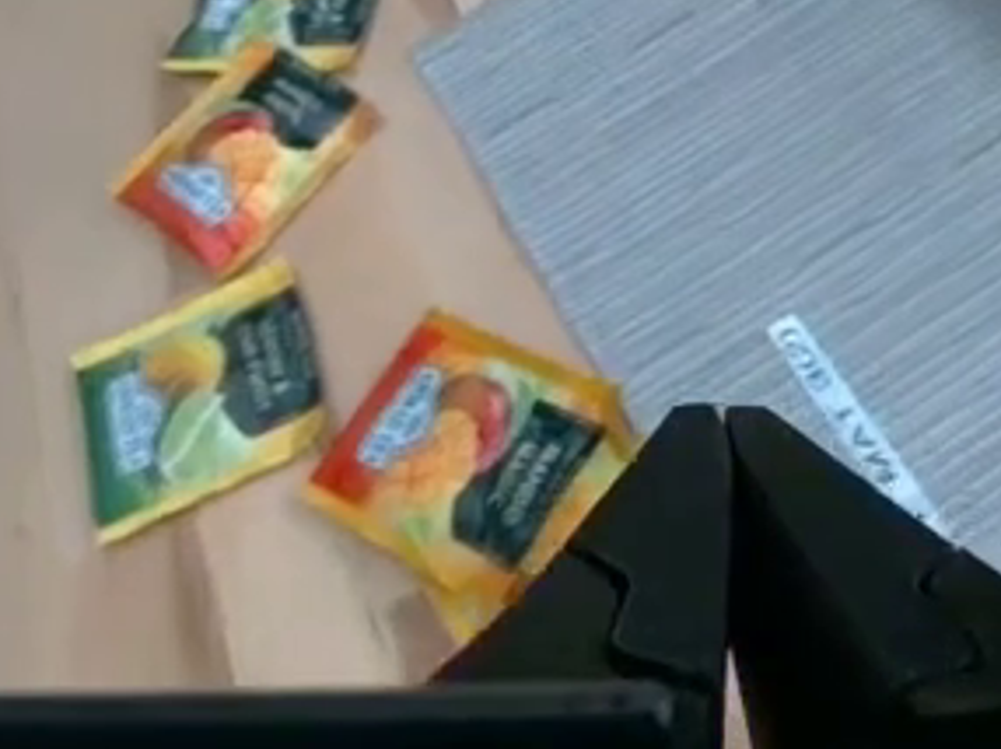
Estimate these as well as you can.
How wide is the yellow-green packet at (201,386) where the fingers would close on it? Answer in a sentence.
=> Measured across, the yellow-green packet at (201,386) comes to 7.7 centimeters.
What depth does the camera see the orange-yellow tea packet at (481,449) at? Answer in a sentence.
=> The distance from the camera to the orange-yellow tea packet at (481,449) is 30.6 centimeters.
